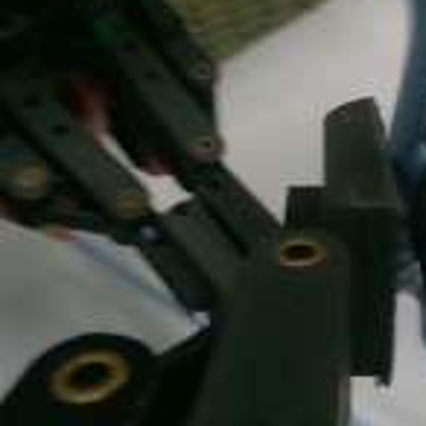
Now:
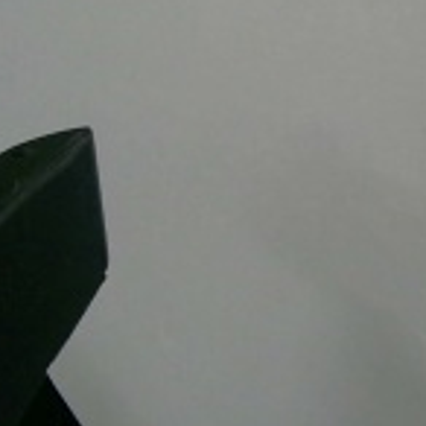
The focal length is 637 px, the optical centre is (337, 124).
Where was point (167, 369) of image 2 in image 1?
out of view
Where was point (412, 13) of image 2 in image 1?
out of view
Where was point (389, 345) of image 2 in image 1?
out of view
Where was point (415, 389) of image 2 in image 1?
out of view
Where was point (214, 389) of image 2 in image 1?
out of view
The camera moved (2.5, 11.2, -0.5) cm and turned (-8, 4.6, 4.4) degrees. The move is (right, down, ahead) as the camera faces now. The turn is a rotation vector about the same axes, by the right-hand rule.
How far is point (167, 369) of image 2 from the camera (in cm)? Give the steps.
Match in image 1: out of view, so can't triangulate
Estimated depth: about 19.2 cm
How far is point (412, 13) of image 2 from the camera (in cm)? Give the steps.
Match in image 1: out of view, so can't triangulate
Estimated depth: about 25.5 cm
